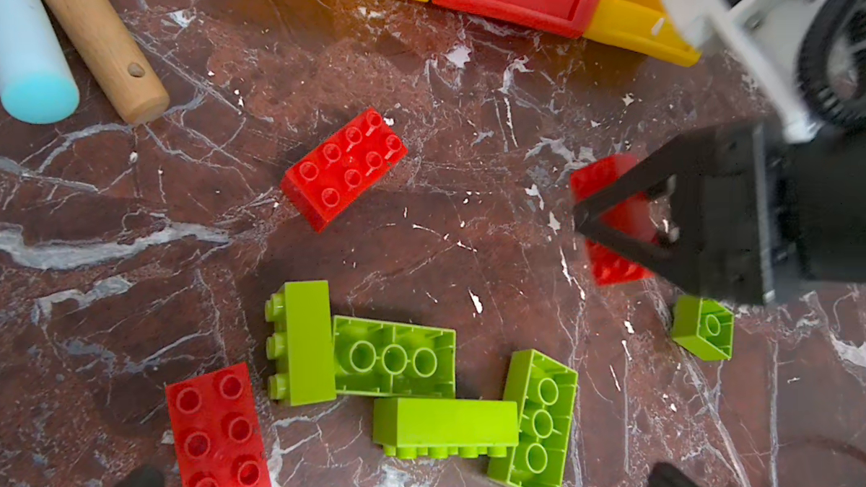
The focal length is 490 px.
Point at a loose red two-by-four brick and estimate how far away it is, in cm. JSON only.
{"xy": [343, 167], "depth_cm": 25.3}
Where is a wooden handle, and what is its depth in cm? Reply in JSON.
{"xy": [95, 24], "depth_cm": 21.5}
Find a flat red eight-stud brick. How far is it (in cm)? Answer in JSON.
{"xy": [223, 462], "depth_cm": 19.3}
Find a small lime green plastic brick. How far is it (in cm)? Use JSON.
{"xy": [703, 327], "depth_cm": 32.5}
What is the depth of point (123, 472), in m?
0.195
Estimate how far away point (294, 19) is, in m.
0.289
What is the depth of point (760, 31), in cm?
19.7
